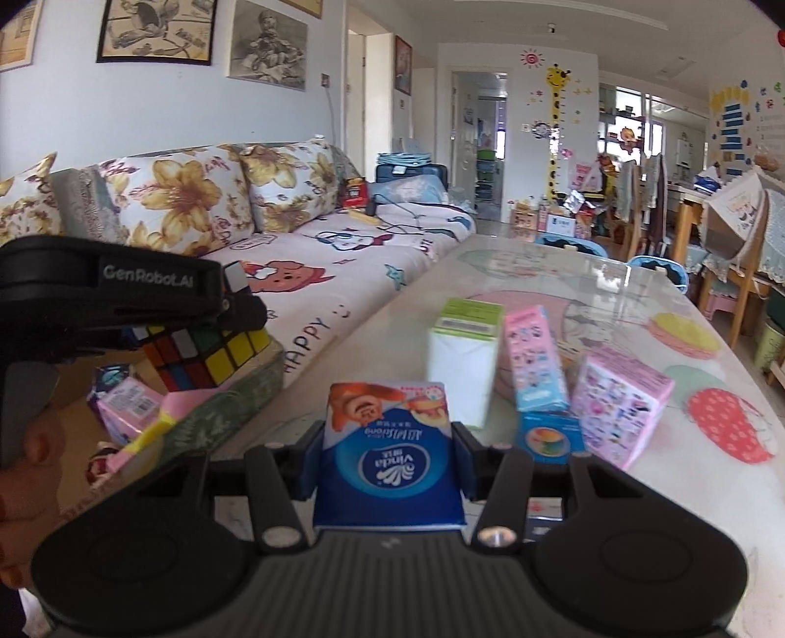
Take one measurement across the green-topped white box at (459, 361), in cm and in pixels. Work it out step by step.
True size ≈ 4.7 cm
Endpoints: (427, 357), (495, 367)
Size in pixels = √((495 − 427)² + (367 − 357)²) = 69 px
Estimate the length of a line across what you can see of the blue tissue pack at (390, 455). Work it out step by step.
True size ≈ 4.0 cm
Endpoints: (322, 454), (452, 456)
Size in pixels = √((452 − 322)² + (456 − 454)²) = 130 px
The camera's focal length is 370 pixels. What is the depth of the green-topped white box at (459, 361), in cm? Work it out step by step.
Depth = focal length × true size / size in pixels = 370 × 4.7 / 69 = 25.2 cm
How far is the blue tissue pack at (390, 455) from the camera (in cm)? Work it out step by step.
Depth = focal length × true size / size in pixels = 370 × 4.0 / 130 = 11.4 cm
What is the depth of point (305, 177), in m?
1.215
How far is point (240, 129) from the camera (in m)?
1.224
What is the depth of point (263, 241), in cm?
104.5
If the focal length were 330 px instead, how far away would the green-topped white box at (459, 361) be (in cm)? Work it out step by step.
Depth = focal length × true size / size in pixels = 330 × 4.7 / 69 = 22.5 cm
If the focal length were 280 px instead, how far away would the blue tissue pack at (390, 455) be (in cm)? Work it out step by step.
Depth = focal length × true size / size in pixels = 280 × 4.0 / 130 = 8.6 cm
